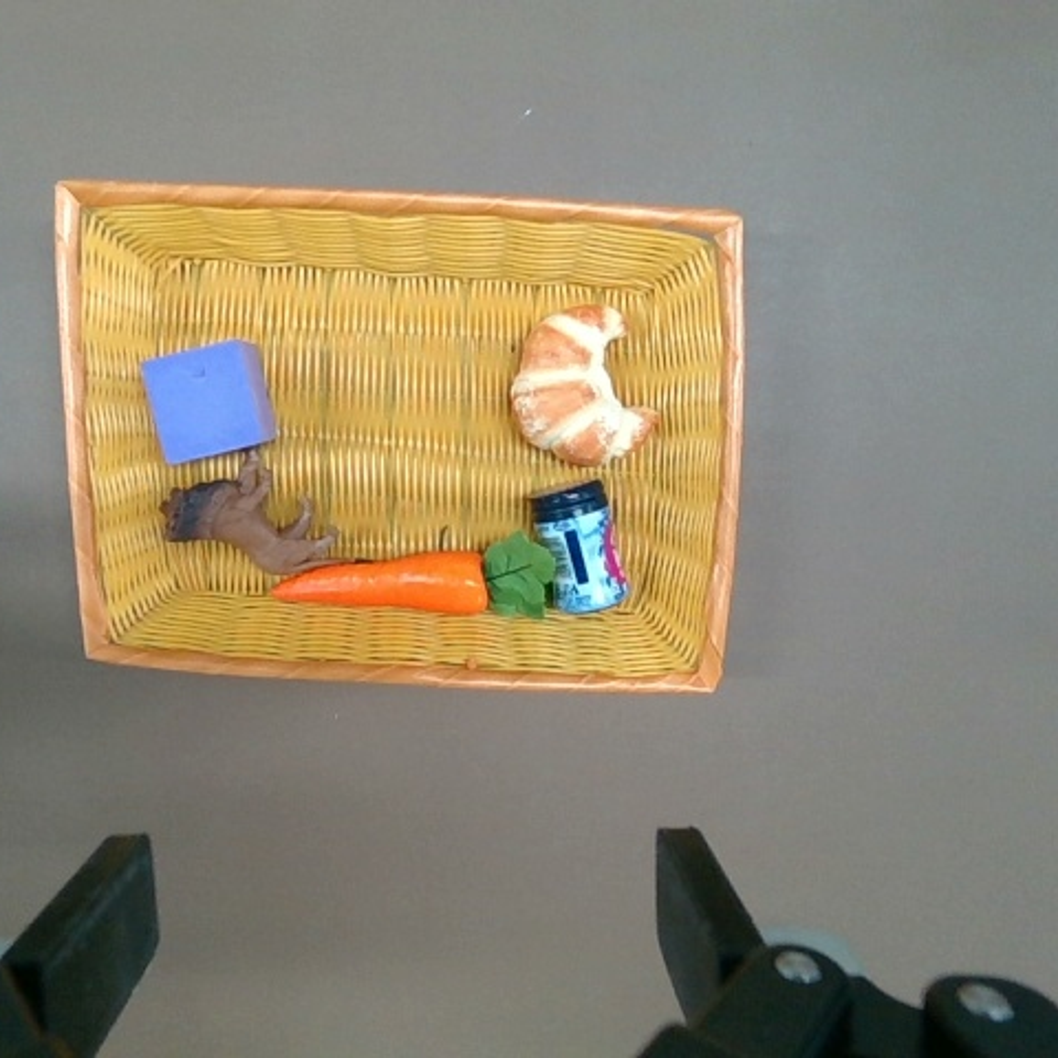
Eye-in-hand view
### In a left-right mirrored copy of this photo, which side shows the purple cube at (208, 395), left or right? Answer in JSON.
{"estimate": "right"}

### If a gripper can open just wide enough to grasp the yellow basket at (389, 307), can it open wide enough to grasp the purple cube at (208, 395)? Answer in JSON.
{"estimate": "yes"}

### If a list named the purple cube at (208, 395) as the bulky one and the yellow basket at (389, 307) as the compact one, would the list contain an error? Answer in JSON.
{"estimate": "yes"}

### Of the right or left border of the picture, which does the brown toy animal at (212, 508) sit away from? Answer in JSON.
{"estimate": "right"}

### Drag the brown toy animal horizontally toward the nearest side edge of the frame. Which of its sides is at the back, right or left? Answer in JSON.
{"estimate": "right"}

